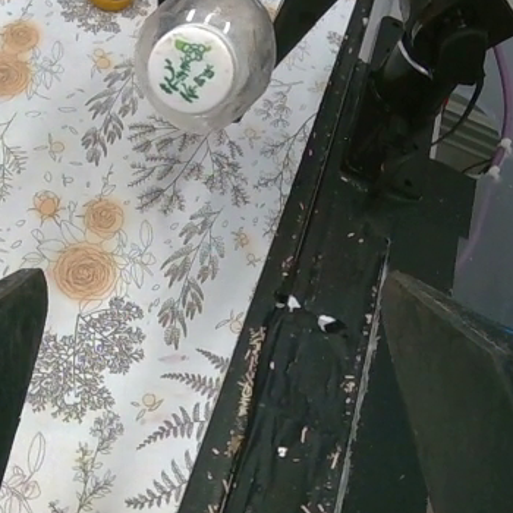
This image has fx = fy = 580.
**Question:** What's the approach distance from the fingertips to the white cap at (191, 63) (mm)? Return JSON.
**Answer:** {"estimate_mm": 78}

**Question:** What's the lateral misalignment of the white cap at (191, 63) relative to the jaws (mm)? Return JSON. Positive means right.
**Answer:** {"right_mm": -9}

